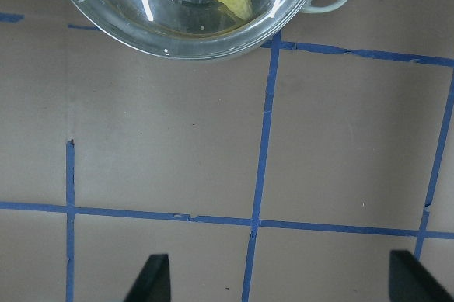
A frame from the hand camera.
Would the gripper have to move left or right to meet the lid at (182, 1)? left
In the hand cam, gripper up or down to aim squarely at the lid at (182, 1)? up
Going 16 inches along the direction the fingers point: short of the lid at (182, 1) still? Yes or no? no
